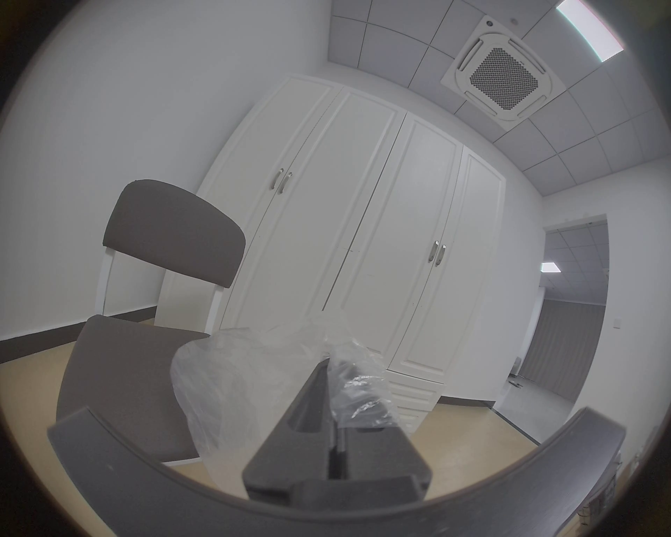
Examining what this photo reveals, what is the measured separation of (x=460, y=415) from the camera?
46.79 inches

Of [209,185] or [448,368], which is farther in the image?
[448,368]

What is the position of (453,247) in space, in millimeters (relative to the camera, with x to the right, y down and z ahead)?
(591, -110, 807)

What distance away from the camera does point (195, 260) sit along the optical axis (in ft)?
1.366

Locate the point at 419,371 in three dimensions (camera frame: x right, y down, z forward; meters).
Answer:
(0.428, 0.516, 0.791)

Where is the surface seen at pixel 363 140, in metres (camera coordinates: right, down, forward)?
(0.143, -0.641, 0.776)

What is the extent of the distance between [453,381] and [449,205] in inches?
64.02

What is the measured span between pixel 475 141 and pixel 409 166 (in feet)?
5.431

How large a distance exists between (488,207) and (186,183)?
172.2 cm

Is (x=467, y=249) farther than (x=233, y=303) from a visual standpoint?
Yes

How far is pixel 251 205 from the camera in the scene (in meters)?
0.737

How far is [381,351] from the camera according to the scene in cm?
77.9

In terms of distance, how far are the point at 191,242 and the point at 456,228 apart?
1090mm

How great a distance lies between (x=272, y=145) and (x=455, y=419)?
7.844 feet

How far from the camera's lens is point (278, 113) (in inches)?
29.40

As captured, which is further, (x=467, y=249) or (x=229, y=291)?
(x=467, y=249)

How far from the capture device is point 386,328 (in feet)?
2.563

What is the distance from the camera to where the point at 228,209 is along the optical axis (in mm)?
728

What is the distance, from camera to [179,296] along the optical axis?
0.705 meters

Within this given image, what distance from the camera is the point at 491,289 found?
1436mm

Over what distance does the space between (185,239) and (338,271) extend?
0.562m
